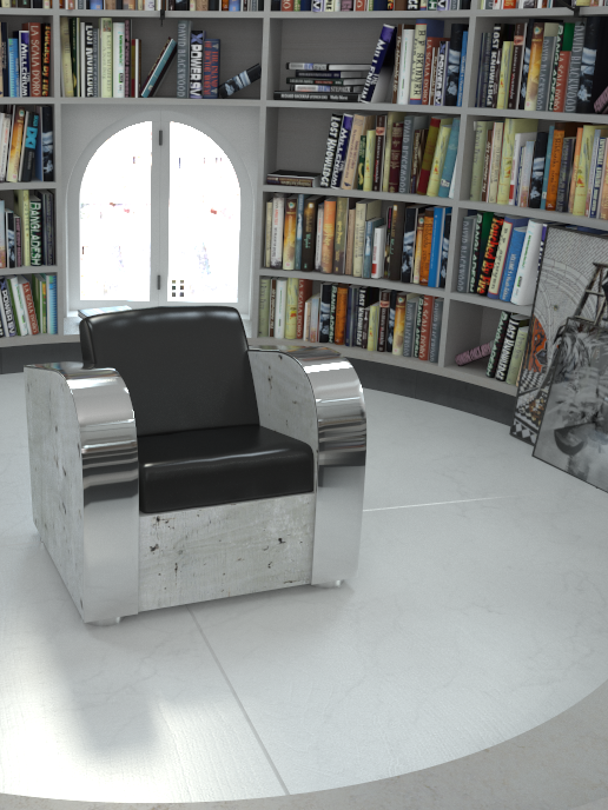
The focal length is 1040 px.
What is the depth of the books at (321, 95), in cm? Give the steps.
Opposite edges: (273, 95), (358, 97)
True span: about 39.1 cm
Apparent span = sqrt((358 - 273)^2 + (97 - 95)^2) = 85 px
Distance from the camera = focal length * true span / apparent span = 1040 * 39.1 / 85 = 478.4 cm
